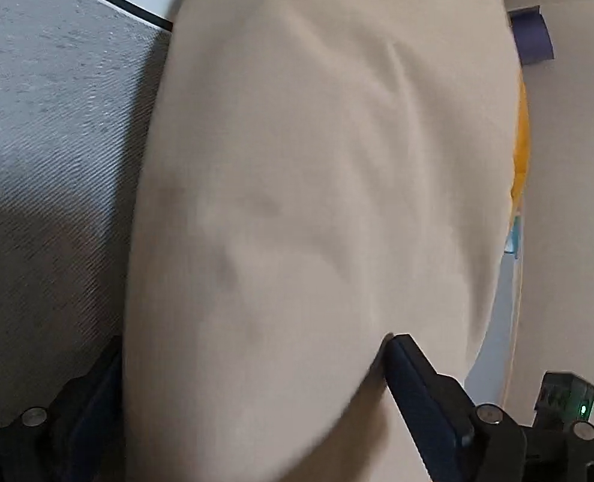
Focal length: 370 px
How much greater is the camera distance to the spot at (441, 285) than to the spot at (45, 46)? Roughly is fine. Don't use digits. -> Two inches
How much greater is the camera distance to the spot at (547, 404) than to the spot at (344, 126)? Roughly is fine. Don't use digits. -> Seven inches
How much greater is the camera distance to the spot at (3, 315) than to the spot at (31, 452)? Roughly is fine. Don't use digits. -> One inch
Say the depth of the spot at (149, 337). Roughly is fine. Don't use digits. -> Three inches
The spot at (344, 126) from the spot at (547, 404), distance? Roughly is fine. Don't use digits. -> Thirteen inches
